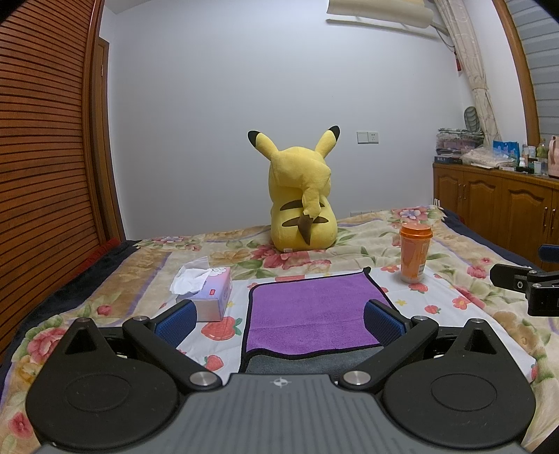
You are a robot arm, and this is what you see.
Let me check the distance from the surface at (295, 161) to the tissue box at pixel (210, 297).
20.4 inches

Which is further into the scene, the surface at (269, 63) or the bed at pixel (472, 290)?
The surface at (269, 63)

Tell me how far into the scene the purple towel at pixel (311, 311) sits, measured from the camera.
19.8 inches

From this vantage point, how far off is the yellow plush toy at pixel (300, 206)?
33.8 inches

how far is it the bed at pixel (472, 290) to the surface at (229, 156)
66.0 inches

how far the purple towel at pixel (311, 311) from the yellow plush toy at pixel (300, 206)
17.3 inches

Report the depth value at the tissue box at pixel (210, 297).
19.0 inches

How far does the camera sit from the surface at (464, 322)?
15.4 inches

